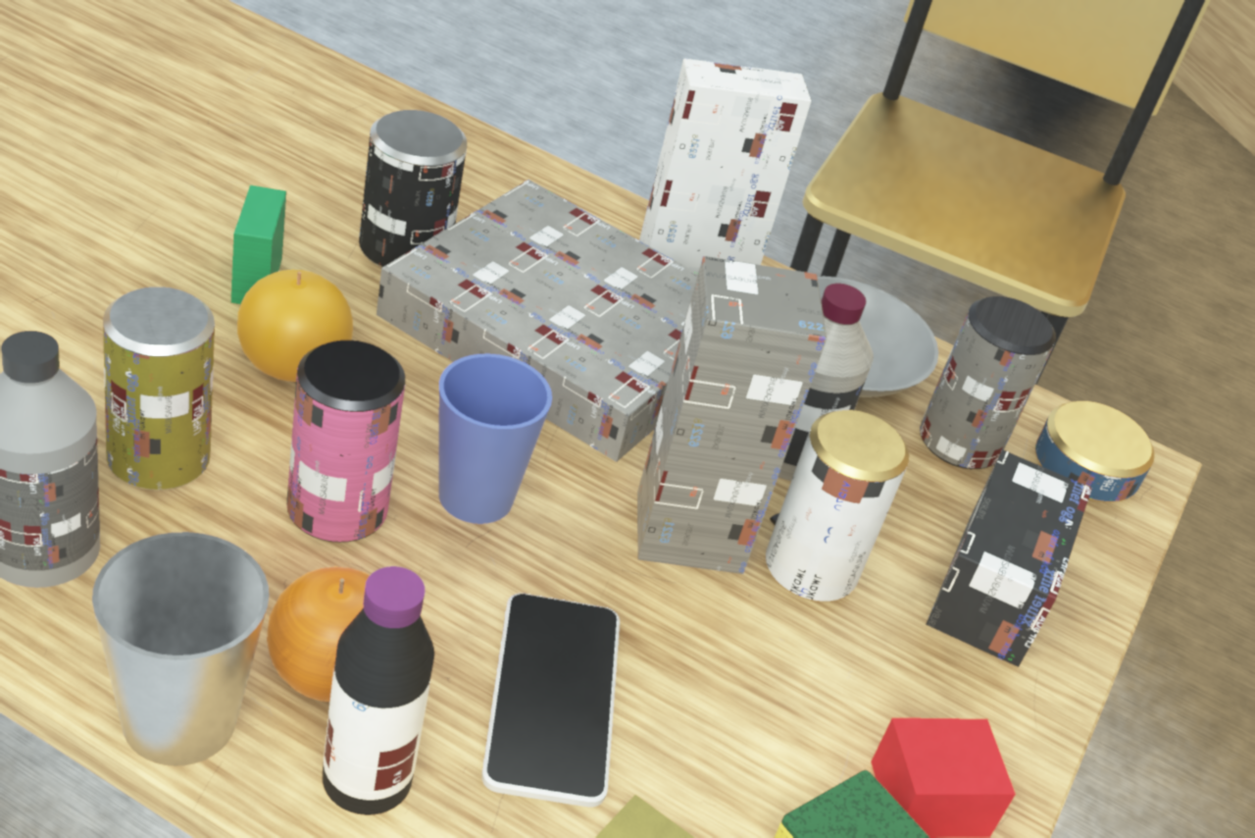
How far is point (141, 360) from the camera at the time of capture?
3.135 ft

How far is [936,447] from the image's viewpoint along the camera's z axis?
47.51 inches

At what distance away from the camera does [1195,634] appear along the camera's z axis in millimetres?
2471

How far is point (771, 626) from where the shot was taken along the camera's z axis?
1049 millimetres

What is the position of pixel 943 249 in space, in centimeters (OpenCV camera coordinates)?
(45.7, -24.4, 229.4)

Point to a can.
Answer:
(1096, 449)

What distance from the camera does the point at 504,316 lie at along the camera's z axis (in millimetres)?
1165

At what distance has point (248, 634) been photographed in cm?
82.3

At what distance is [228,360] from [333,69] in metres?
0.431

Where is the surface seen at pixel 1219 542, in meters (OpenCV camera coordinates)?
(0.988, 0.205, 2.651)

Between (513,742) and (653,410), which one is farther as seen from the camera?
(653,410)

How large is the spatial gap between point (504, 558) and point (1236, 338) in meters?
2.464

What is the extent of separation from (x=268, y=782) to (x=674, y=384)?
35.1 centimetres

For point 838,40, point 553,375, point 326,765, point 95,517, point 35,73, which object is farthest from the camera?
point 838,40

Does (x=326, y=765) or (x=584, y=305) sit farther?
(x=584, y=305)

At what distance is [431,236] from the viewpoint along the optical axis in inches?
48.60

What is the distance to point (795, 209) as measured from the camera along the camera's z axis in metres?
3.171

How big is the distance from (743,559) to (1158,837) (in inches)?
53.02
